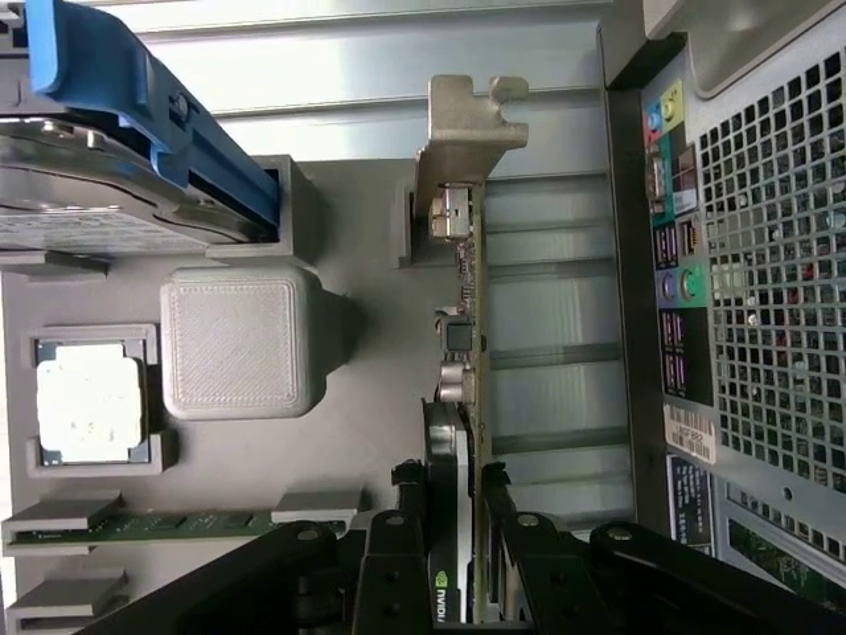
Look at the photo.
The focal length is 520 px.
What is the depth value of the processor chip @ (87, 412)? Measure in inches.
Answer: The camera is 8.6in from the processor chip @ (87, 412).
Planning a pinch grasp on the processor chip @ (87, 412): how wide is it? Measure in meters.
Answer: Somewhere near 0.044m.
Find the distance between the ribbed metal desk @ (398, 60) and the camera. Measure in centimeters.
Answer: Around 23.9cm.
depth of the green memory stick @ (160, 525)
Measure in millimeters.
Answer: 219mm from the camera.
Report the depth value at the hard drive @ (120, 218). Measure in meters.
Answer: 0.142m from the camera.
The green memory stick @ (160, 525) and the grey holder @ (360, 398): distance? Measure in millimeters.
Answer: Close to 99mm.
